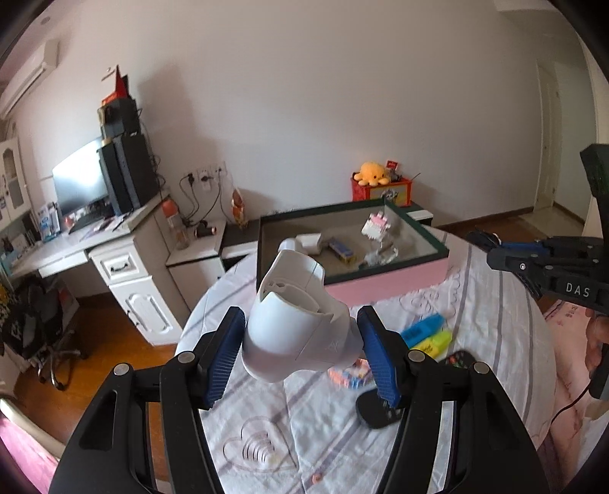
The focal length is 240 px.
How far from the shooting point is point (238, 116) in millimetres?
1091

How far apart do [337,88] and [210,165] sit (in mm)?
848

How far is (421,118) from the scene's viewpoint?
4.134ft

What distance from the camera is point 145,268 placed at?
32.71 inches

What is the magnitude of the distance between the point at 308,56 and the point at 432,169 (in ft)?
3.690

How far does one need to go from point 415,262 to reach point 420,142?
1.428 m

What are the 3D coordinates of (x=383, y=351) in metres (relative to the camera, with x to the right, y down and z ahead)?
(0.029, 0.038, 0.077)

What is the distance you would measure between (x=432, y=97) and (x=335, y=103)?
73.7cm

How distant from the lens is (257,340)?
0.288 ft

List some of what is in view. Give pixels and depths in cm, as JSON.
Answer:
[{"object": "white shell", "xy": [297, 331], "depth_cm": 8.2}]

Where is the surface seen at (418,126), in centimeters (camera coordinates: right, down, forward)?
(76.4, -80.5, 128.4)

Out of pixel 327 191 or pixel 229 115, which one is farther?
pixel 327 191

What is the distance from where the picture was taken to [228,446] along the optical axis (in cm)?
15.4

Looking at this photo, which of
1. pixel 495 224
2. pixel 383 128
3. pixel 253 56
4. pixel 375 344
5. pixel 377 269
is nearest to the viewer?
pixel 375 344

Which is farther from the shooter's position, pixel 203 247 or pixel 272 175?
pixel 272 175

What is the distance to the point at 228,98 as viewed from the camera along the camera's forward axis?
1.029m

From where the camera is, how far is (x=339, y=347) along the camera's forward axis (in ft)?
0.302

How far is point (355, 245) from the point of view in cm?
43.4
